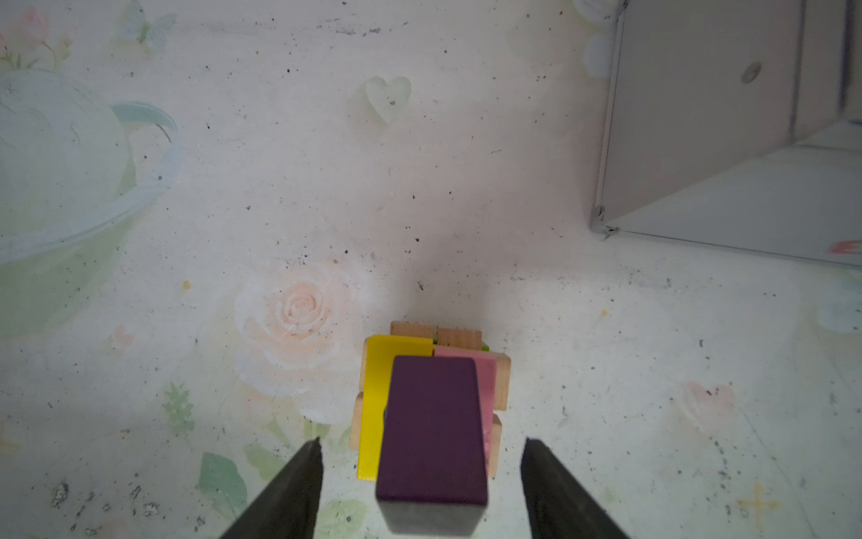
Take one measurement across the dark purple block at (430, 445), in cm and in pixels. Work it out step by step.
Physical size: about 2.9 cm
Endpoints: (382, 444), (483, 447)
Size in pixels = sqrt((483 - 382)^2 + (447 - 444)^2) = 101 px
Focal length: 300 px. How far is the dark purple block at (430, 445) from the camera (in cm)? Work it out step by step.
Distance = focal length * physical size / size in pixels = 300 * 2.9 / 101 = 8.6 cm
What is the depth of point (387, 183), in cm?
21.7
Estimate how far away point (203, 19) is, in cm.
22.9
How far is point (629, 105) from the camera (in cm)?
18.4
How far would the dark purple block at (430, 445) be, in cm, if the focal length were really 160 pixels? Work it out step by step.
Distance = focal length * physical size / size in pixels = 160 * 2.9 / 101 = 4.6 cm
